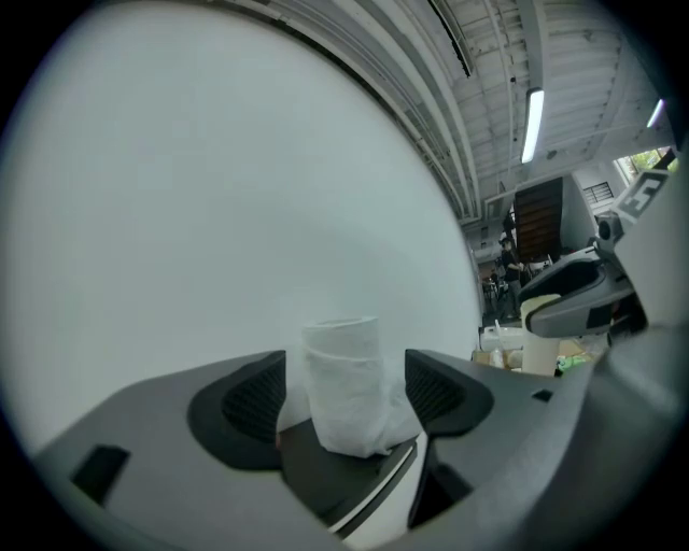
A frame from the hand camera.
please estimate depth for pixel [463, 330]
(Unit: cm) Depth: 72.2 centimeters.
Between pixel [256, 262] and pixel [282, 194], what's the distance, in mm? It comes to 83 millimeters.
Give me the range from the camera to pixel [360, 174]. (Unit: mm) I'd estimate 291 millimeters.
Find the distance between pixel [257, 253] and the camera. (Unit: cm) Somewhere near 12.8 centimeters.
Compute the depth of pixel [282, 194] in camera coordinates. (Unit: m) Depth: 0.158 meters.
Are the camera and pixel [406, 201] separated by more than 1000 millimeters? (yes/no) no
